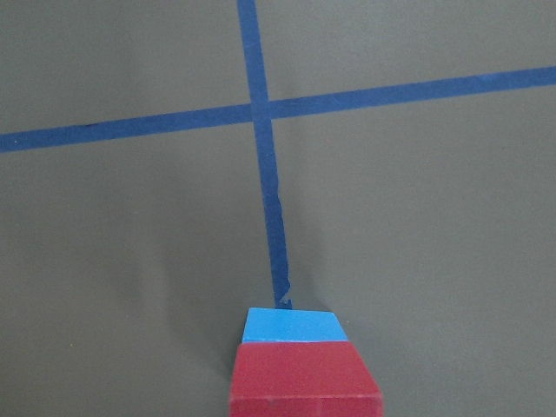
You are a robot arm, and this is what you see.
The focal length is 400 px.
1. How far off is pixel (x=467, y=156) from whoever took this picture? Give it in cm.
Pixel (x=467, y=156) sits about 23 centimetres away.
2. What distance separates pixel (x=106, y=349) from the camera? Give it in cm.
Pixel (x=106, y=349) sits about 23 centimetres away.
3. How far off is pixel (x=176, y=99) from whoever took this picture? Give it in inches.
The camera is 9 inches from pixel (x=176, y=99).
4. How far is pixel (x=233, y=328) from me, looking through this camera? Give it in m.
0.23 metres.
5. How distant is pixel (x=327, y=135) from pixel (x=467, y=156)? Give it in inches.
It's about 3 inches.
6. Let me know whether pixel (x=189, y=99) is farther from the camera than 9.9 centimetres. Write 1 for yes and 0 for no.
1
